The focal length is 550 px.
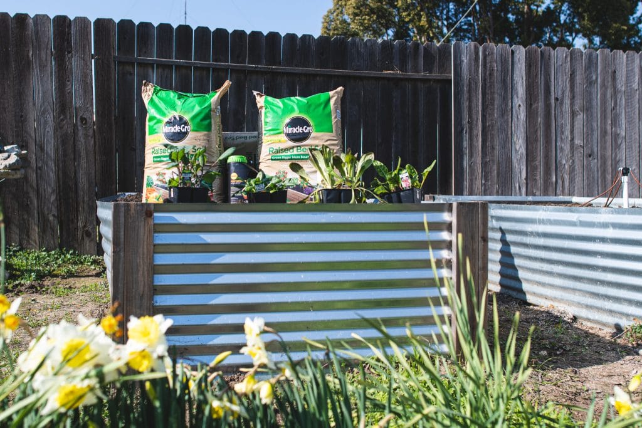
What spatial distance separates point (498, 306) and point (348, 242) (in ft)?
5.06

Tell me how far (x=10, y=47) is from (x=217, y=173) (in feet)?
9.41

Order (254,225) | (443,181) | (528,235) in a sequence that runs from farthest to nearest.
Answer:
1. (443,181)
2. (528,235)
3. (254,225)

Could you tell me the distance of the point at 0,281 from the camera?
3.09 ft

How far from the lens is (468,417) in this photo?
2.41 ft

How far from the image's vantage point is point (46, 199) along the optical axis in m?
3.91

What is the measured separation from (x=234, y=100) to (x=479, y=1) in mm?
15064

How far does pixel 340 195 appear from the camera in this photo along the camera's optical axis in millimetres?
2021

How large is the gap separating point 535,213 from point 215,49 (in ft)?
8.68

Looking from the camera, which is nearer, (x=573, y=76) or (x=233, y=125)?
(x=233, y=125)

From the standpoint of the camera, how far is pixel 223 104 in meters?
4.22

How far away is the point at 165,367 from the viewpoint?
826 millimetres

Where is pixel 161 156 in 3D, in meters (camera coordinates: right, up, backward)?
(-0.71, 0.26, -2.46)

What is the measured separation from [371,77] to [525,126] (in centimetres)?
149

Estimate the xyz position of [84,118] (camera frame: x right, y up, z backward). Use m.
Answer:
(-1.69, 0.69, -3.93)

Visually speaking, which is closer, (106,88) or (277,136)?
(277,136)

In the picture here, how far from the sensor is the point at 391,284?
175 centimetres

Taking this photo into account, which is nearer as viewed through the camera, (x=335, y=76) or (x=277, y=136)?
(x=277, y=136)

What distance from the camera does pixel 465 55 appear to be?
4.74 m

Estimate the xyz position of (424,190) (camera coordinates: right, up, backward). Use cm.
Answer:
(88, 20, -466)

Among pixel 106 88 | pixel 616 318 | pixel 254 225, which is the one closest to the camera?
pixel 254 225

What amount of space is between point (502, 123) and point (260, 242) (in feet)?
12.3

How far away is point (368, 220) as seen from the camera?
1.73 m
